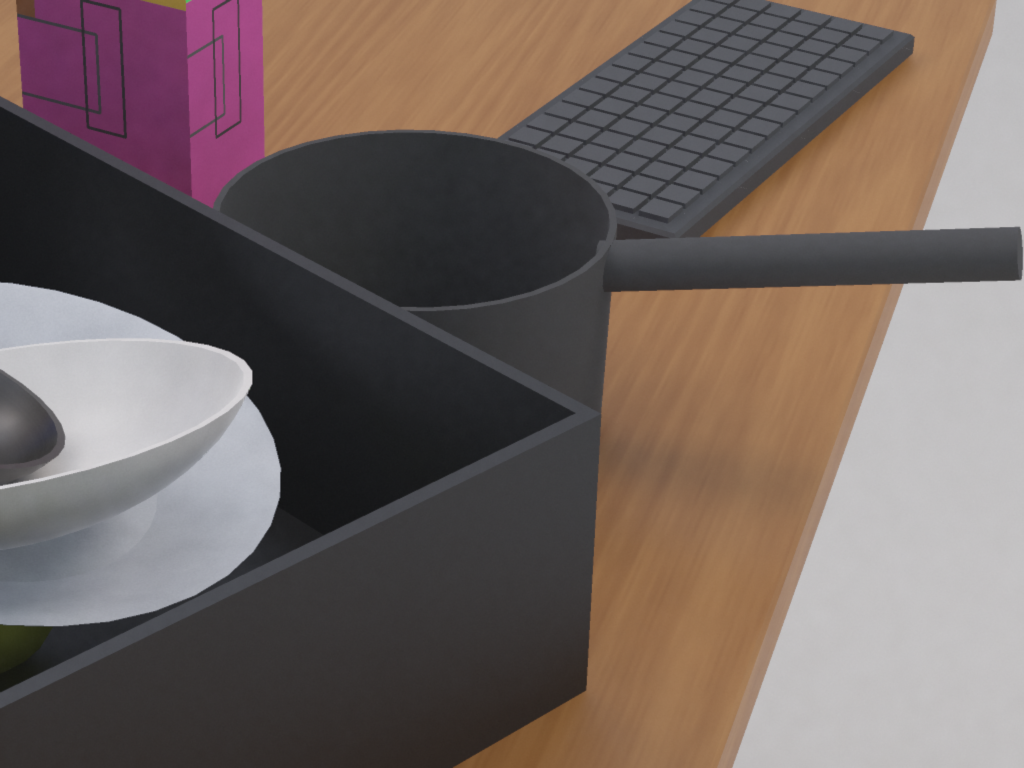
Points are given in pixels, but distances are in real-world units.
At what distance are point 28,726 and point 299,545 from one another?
28.8 centimetres

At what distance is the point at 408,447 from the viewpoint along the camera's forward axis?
3.397 feet

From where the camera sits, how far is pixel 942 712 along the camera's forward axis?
2.463 m

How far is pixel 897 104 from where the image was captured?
1.491 metres

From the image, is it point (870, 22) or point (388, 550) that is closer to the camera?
point (388, 550)

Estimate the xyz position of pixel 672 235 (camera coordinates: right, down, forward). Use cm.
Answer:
(7.7, -7.2, 131.6)

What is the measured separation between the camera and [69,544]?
0.981 meters

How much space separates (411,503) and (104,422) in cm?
15.8

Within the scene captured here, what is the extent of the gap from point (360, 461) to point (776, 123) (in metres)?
0.447

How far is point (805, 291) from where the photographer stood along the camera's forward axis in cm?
129.8

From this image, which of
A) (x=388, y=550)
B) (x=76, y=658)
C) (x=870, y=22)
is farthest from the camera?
(x=870, y=22)

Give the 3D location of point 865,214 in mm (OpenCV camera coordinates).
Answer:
(178, -85, 1372)

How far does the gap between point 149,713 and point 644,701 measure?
23.2cm

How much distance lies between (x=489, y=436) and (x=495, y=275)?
0.252 metres

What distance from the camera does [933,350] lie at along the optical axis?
3.047 metres

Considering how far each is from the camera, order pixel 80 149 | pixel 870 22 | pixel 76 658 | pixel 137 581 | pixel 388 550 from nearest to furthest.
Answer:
pixel 76 658, pixel 388 550, pixel 137 581, pixel 80 149, pixel 870 22

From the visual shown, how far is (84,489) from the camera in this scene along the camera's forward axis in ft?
2.862

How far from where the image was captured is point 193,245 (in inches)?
43.10

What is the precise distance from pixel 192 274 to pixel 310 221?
12.5 cm

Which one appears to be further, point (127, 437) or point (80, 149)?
point (80, 149)

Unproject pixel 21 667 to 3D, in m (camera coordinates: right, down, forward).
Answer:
(-0.182, 0.105, 1.014)

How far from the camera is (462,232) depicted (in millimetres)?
1236
